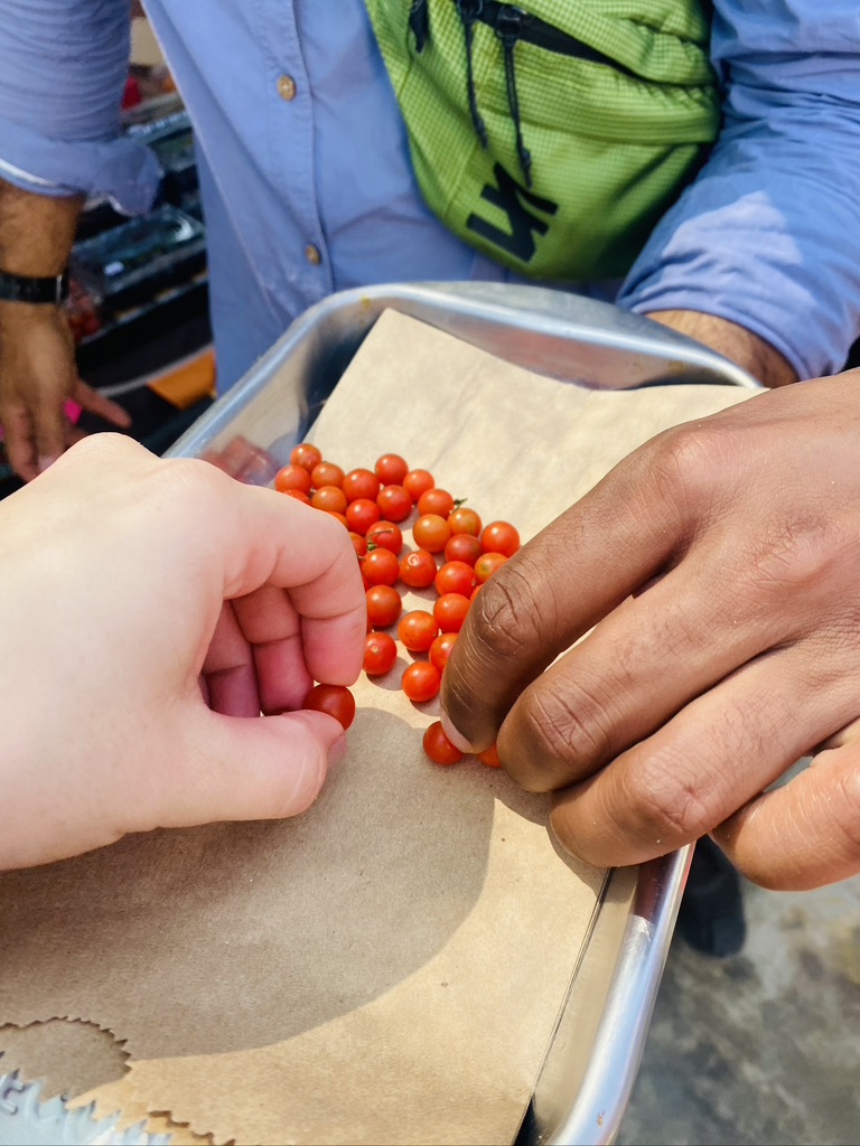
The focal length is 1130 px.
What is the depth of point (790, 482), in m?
0.377
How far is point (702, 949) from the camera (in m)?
0.575
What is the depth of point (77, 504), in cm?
35.0
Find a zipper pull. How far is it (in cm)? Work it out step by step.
Pixel: (510, 38)
Endpoints: (507, 3), (525, 185)
Size in the image = √((525 − 507)² + (185 − 3)²) = 183 px
True size ≈ 8.5 cm
Depth = focal length × true size / size in the image = 1130 × 8.5 / 183 = 52.5 cm
